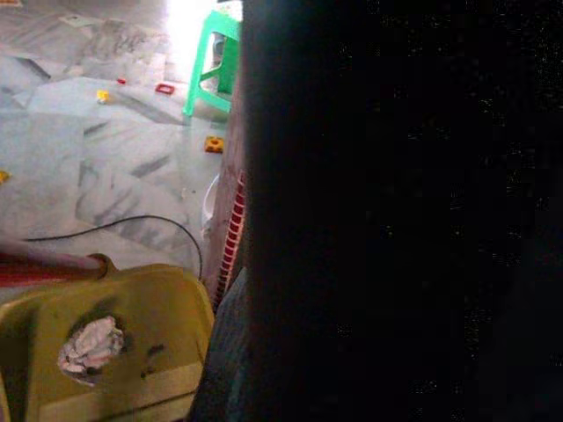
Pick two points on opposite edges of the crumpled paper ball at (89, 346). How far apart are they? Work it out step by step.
Real span: about 7.3 cm
Endpoints: (74, 333), (108, 362)
Apparent span = sqrt((108 - 74)^2 + (362 - 333)^2) = 45 px
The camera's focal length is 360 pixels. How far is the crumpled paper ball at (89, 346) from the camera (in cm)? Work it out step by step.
Depth = focal length * real span / apparent span = 360 * 7.3 / 45 = 58.4 cm
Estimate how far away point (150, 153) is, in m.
1.197
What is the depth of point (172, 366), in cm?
61.2
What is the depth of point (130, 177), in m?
1.101
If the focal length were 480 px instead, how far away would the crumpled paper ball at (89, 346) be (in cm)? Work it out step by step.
Depth = focal length * real span / apparent span = 480 * 7.3 / 45 = 77.9 cm
